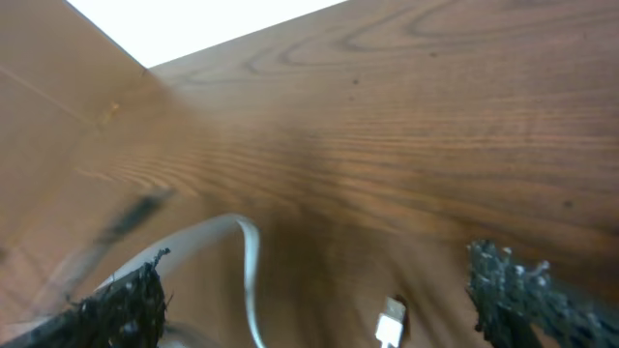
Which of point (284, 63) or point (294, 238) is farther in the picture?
point (284, 63)

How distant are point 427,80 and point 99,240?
20.07 inches

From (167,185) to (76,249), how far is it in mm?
201

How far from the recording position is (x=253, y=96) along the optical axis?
46.7 centimetres

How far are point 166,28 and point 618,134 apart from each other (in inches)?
30.65

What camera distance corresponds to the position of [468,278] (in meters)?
0.198

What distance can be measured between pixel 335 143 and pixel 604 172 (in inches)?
8.10

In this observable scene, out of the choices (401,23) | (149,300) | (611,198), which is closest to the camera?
(149,300)

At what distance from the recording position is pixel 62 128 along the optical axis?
739mm

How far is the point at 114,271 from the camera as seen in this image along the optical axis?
0.412 m

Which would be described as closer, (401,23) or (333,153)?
(333,153)

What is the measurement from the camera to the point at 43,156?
2.336 ft

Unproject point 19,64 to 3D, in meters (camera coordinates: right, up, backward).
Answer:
(-0.621, 0.235, -0.674)

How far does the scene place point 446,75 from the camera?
295 mm

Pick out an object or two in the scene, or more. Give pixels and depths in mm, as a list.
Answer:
- white plug (390, 324): 202 mm

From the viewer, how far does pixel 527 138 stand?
0.738 ft

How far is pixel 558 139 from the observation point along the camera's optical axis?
214 millimetres

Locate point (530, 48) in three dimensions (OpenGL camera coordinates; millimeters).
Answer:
(189, 105, -263)
